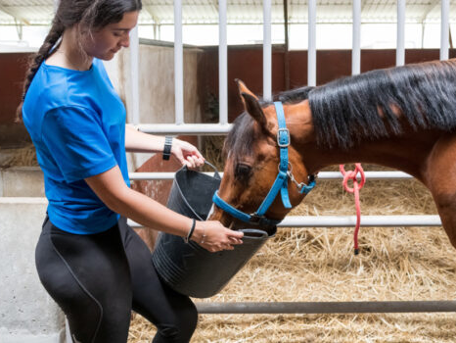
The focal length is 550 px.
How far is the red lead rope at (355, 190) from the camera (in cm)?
187.1
